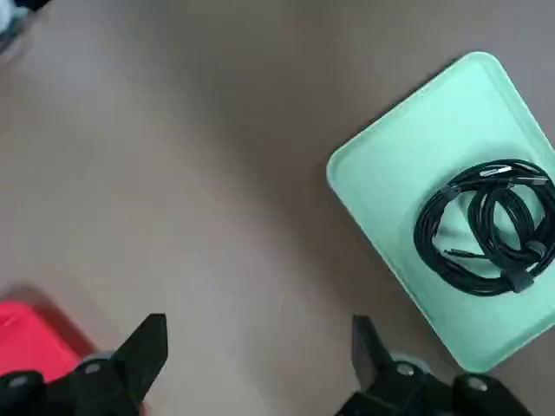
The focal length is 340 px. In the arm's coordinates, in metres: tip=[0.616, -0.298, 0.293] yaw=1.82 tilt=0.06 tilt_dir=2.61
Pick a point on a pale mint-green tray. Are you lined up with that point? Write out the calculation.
Pale mint-green tray: at (466, 119)
Going straight down, the gripper lands at: (267, 232)
Gap right in the image ≈ 0.259 m
Gap up in the image ≈ 0.148 m
Image right, in the arm's axes = (cos(yaw), sin(yaw)) = (cos(1.82), sin(1.82)) = (-0.247, 0.969)
Image up, in the arm's axes = (-sin(yaw), cos(yaw)) = (-0.969, -0.247)
Move = gap right × image right + gap up × image up = 0.259 × (-0.247, 0.969) + 0.148 × (-0.969, -0.247) = (-0.207, 0.214) m
New position = tip + move = (0.616, -0.298) + (-0.207, 0.214) = (0.409, -0.084) m
Length of the move = √((-0.207)² + 0.214²) = 0.298 m
Lined up (within 0.02 m)? 0.298 ≥ 0.02, so no
